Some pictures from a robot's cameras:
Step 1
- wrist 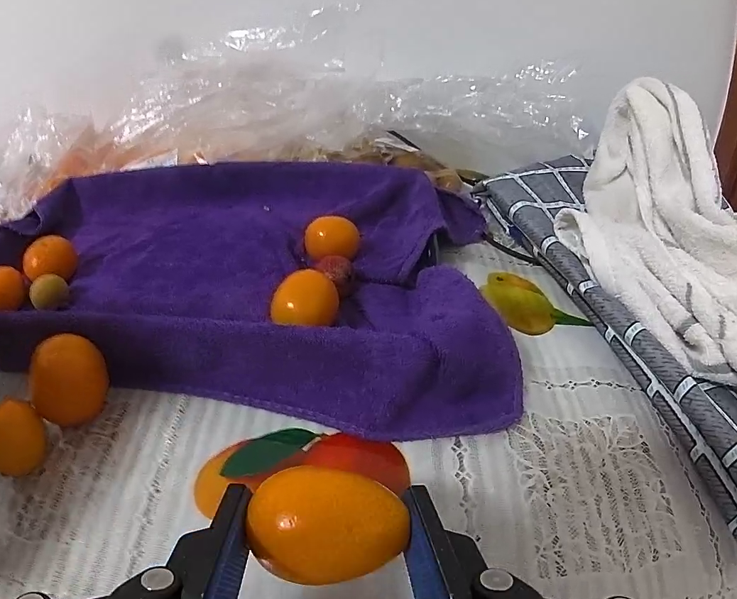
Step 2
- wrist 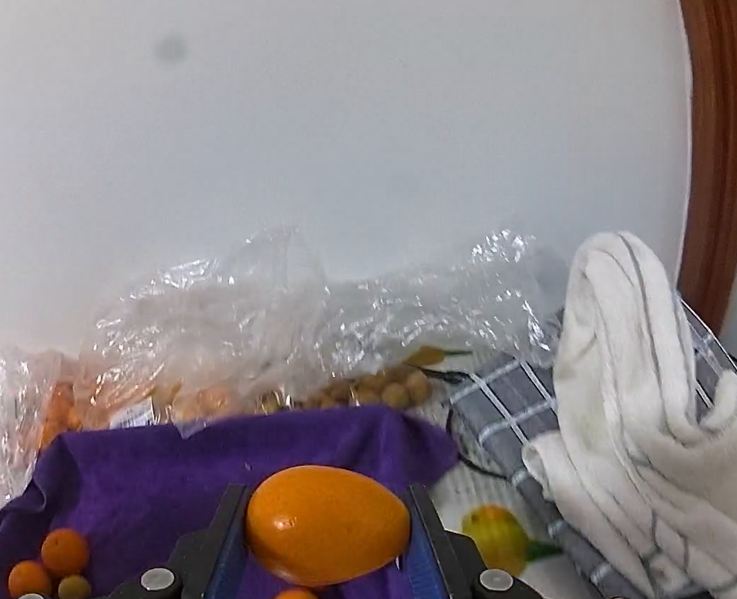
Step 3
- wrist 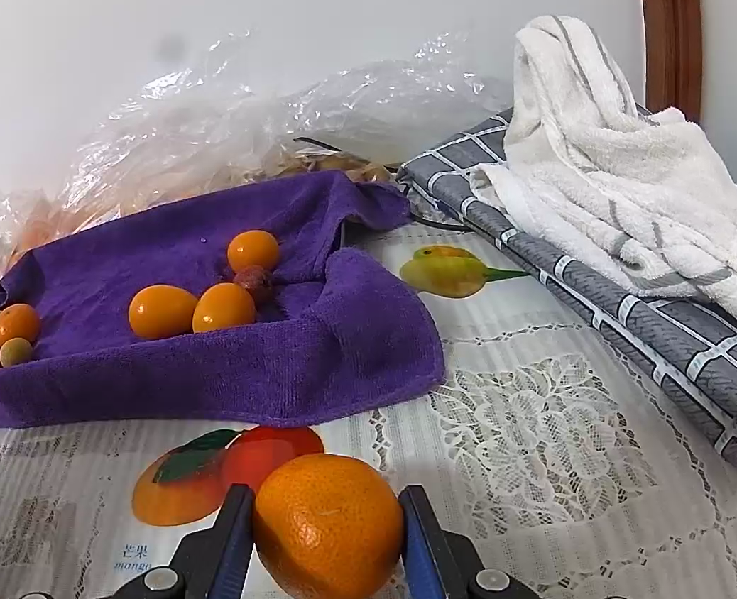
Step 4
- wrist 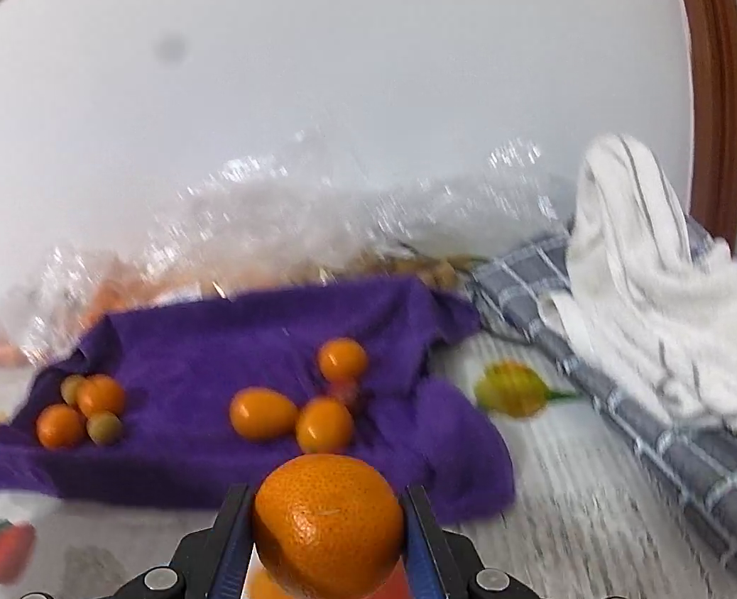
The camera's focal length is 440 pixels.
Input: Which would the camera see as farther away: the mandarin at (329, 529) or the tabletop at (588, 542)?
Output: The tabletop
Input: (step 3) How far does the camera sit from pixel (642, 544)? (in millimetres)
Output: About 108 mm
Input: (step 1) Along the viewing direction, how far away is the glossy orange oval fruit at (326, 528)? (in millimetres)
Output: About 90 mm
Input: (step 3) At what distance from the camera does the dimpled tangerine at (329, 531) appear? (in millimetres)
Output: About 88 mm
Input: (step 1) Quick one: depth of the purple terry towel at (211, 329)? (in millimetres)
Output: About 169 mm
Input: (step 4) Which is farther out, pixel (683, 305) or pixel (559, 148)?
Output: Pixel (559, 148)
